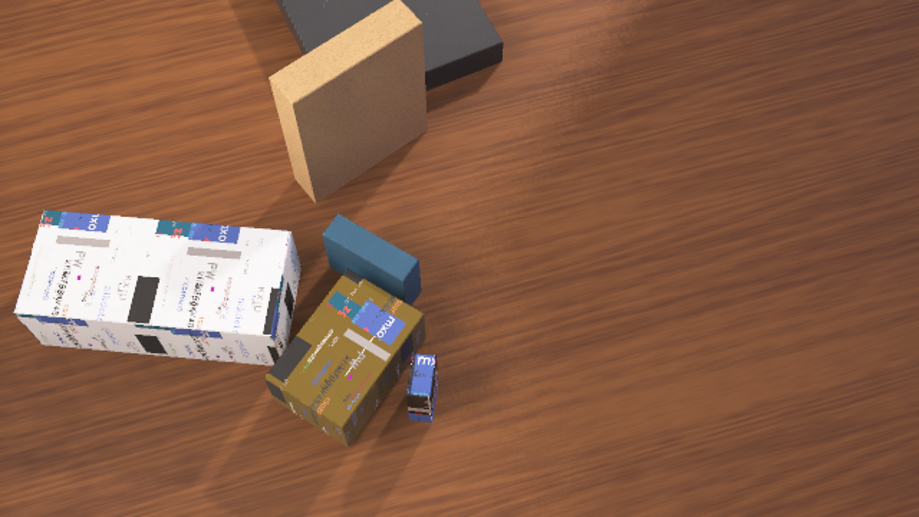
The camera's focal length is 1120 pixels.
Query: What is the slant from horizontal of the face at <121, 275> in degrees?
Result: ~0 degrees
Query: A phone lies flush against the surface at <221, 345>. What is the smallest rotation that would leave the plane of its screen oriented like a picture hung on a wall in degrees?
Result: ~0 degrees
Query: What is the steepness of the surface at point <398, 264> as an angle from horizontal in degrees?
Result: ~0 degrees
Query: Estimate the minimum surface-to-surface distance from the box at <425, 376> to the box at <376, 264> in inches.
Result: ~2.1 inches
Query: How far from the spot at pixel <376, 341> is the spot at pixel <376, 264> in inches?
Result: ~2.2 inches
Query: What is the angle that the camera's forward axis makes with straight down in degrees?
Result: ~26 degrees
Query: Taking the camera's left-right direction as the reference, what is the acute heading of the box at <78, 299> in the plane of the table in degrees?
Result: ~5 degrees
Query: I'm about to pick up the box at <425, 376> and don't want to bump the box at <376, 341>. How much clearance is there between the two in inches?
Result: ~0.4 inches
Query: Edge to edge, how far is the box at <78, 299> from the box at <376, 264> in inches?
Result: ~0.9 inches
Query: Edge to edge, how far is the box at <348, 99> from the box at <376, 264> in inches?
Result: ~1.8 inches
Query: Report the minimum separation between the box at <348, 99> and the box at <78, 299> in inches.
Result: ~2.2 inches
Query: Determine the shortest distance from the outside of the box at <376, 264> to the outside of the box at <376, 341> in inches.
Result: ~0.4 inches
